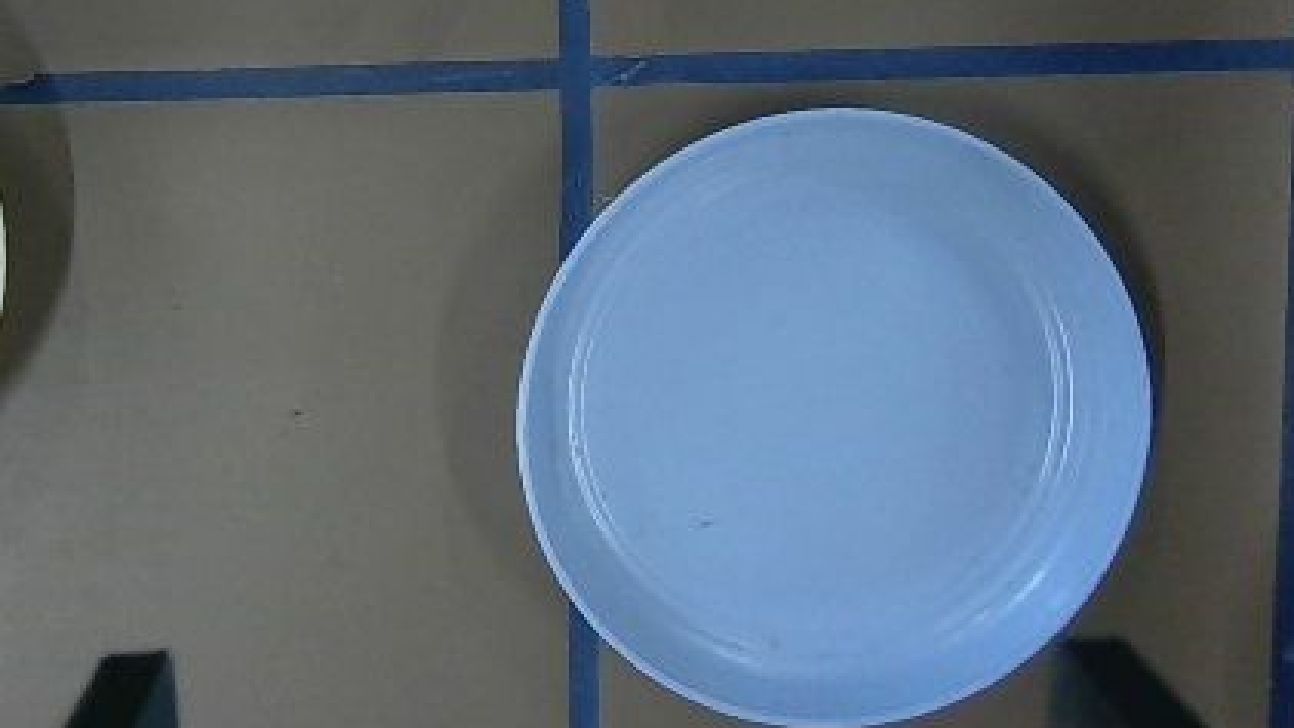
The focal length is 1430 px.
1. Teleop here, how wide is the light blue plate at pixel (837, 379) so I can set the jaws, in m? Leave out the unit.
0.199
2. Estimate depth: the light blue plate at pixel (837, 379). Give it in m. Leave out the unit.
0.471
